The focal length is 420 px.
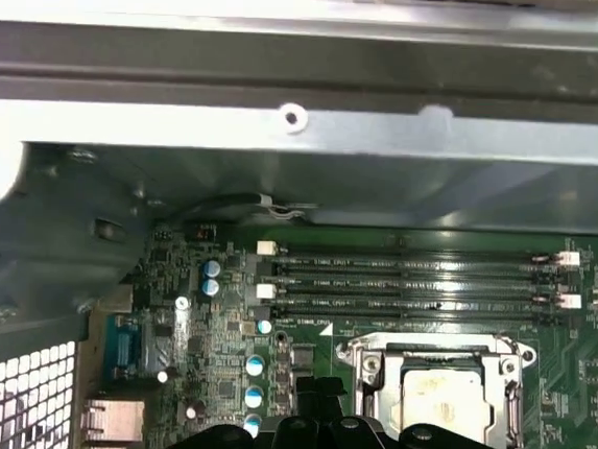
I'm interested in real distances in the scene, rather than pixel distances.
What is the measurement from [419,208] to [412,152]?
0.376 ft

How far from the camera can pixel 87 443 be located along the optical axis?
0.169 metres

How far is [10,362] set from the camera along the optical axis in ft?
0.412

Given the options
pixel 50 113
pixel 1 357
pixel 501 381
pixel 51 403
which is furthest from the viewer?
pixel 501 381

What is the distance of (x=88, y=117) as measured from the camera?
6.4cm

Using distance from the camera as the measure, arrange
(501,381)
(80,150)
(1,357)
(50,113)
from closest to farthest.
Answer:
(50,113), (80,150), (1,357), (501,381)

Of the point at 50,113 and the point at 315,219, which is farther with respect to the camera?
the point at 315,219

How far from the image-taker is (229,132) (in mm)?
65

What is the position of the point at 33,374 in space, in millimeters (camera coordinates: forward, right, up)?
(138, -91, -52)

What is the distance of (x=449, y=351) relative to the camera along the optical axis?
0.206 metres

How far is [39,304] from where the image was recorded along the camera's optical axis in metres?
0.110

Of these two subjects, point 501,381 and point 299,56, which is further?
point 501,381

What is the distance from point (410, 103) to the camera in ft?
0.219

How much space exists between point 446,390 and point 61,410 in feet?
0.558

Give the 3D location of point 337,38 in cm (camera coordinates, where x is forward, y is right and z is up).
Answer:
(6.6, 0.6, 2.9)

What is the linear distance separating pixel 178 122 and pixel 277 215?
0.131 metres

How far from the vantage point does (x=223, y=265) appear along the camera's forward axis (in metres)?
0.210

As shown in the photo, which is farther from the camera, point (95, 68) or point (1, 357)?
point (1, 357)

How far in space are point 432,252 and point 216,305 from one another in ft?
0.372

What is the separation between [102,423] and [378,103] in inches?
6.86

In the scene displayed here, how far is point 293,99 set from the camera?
0.066m

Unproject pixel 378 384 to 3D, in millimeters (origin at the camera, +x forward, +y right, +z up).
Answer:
(202, 39, -79)

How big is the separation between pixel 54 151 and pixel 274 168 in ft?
0.199
